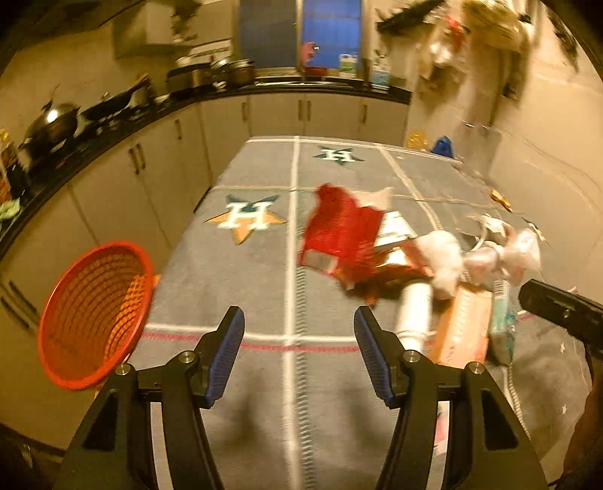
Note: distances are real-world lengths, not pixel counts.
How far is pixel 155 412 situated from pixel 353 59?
220.7cm

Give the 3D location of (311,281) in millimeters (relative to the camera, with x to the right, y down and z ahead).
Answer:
(11, 29, 221)

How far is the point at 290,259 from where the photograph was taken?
240 millimetres

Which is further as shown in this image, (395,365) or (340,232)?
(340,232)

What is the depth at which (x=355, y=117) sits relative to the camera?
4.293ft

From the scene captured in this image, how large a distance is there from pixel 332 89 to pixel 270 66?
2.579 feet

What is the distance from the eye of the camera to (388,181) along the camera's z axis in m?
0.382

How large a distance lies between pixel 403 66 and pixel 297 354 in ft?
5.979

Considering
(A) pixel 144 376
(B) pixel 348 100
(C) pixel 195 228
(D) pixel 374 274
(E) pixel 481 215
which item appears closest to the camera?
(A) pixel 144 376

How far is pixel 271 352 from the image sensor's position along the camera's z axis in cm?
16.8

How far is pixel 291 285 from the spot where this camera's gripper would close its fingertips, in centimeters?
8.7

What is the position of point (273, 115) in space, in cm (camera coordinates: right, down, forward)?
(-16.9, -88.4, 132.7)

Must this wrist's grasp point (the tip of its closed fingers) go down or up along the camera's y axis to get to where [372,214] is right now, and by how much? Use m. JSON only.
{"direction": "up", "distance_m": 0.063}

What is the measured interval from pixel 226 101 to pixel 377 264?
5.079 feet

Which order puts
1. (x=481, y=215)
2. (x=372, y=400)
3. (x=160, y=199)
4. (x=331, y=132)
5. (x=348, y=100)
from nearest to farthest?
(x=372, y=400), (x=481, y=215), (x=160, y=199), (x=348, y=100), (x=331, y=132)

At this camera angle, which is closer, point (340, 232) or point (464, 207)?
point (340, 232)

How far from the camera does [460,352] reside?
0.455 feet

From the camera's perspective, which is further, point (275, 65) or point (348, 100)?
point (275, 65)

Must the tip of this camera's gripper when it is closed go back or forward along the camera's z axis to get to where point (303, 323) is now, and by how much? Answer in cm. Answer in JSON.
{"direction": "forward", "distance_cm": 5.8}

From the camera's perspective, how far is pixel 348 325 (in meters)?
0.188

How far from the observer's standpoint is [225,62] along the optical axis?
1.296 m

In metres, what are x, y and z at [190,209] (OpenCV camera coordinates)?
(-0.720, -0.274, 1.388)

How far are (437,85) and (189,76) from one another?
1476mm

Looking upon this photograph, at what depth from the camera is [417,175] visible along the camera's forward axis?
1.368 feet

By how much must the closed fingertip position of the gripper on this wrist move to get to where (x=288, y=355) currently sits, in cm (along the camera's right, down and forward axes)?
(-0.9, 4.6, 3.6)

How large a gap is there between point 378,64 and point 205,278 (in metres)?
2.004

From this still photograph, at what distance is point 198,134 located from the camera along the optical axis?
132.3 cm
